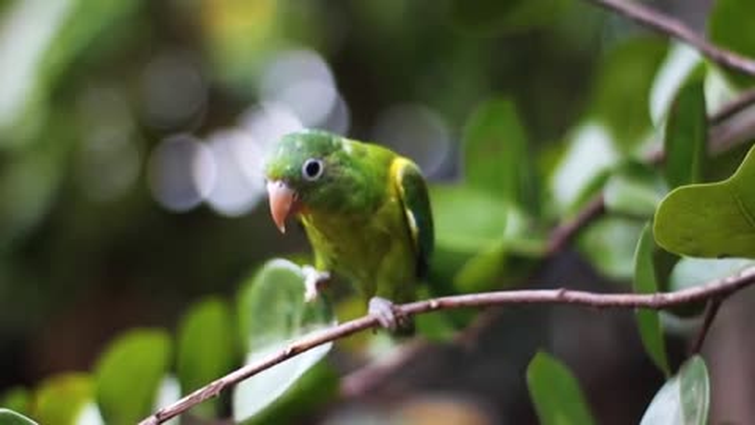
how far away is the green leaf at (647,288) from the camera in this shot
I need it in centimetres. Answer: 64.1 centimetres
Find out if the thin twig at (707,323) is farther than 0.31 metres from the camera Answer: yes
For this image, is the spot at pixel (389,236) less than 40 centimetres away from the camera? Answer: no
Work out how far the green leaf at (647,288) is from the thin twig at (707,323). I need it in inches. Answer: 1.2 inches
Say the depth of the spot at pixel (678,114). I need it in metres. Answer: 0.689 metres
